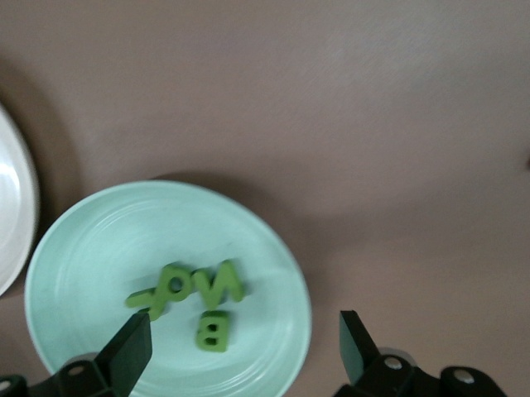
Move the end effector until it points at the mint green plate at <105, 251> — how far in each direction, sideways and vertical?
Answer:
10.6 cm left; 1.4 cm up
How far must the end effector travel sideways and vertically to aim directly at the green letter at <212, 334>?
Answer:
2.9 cm left; 4.9 cm down
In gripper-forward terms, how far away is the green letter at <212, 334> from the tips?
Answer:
6.9 cm
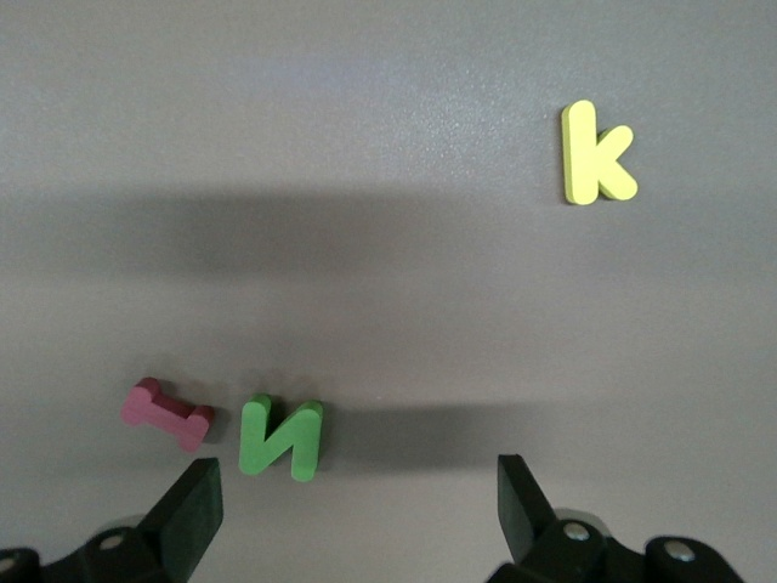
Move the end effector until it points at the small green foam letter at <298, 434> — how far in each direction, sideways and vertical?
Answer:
2.4 cm left; 0.5 cm up
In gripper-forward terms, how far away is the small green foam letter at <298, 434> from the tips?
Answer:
1.4 cm
